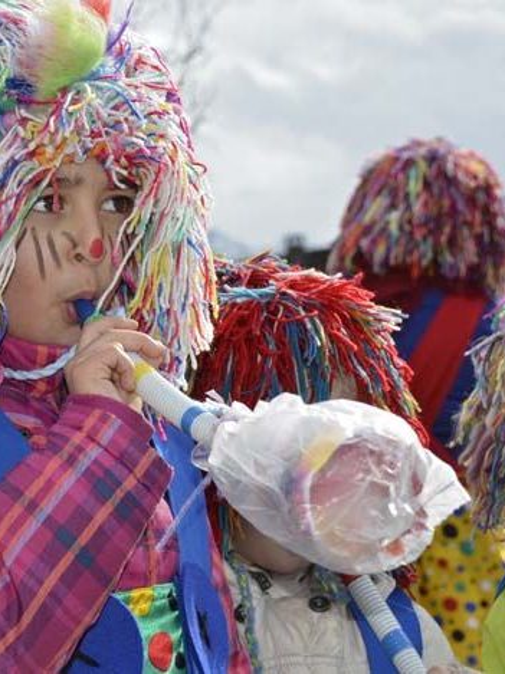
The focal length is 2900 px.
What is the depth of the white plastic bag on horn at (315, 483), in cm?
221.1
